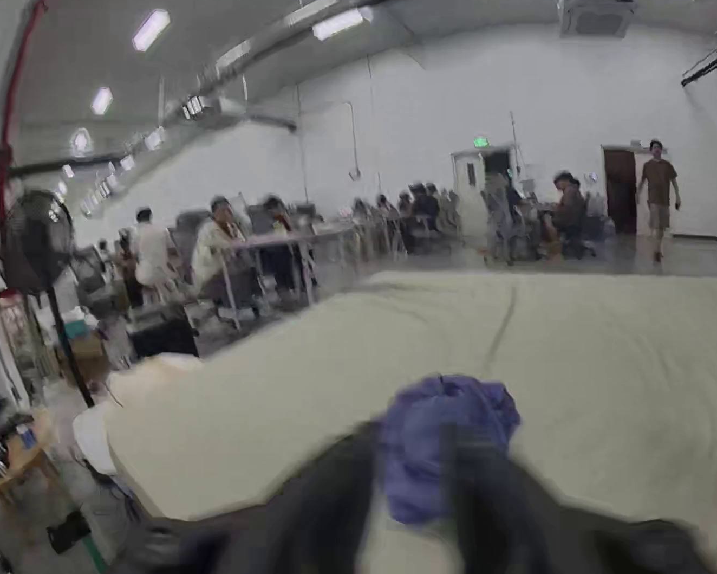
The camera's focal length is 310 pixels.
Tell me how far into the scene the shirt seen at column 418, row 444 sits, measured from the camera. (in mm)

351

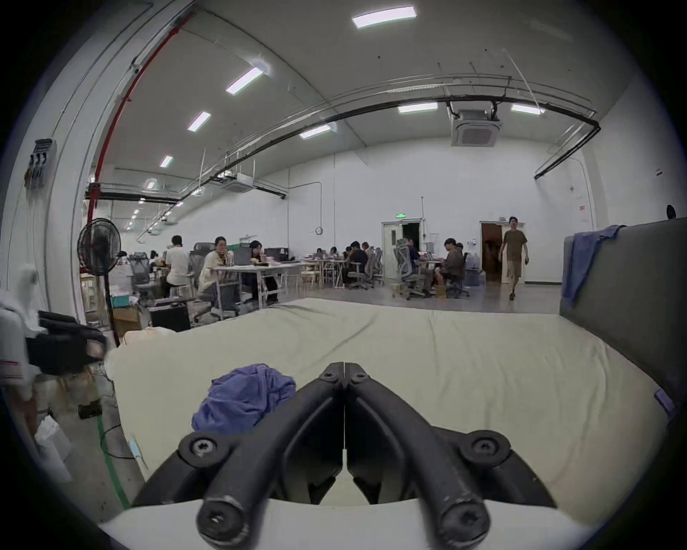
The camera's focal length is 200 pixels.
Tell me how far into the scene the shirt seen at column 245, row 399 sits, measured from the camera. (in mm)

346

